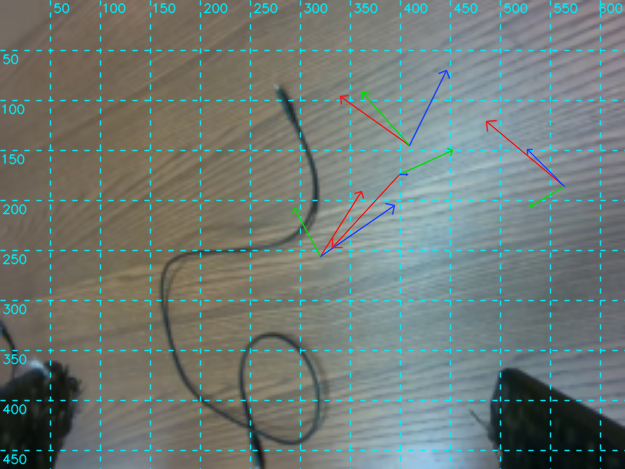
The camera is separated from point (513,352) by 37.2 cm.
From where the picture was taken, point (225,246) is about 47.8 cm away.
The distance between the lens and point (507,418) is 9.2 cm.
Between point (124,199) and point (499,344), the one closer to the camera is point (499,344).
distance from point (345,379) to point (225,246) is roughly 19.3 cm
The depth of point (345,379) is 43.2 cm.
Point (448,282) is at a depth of 38.9 cm.
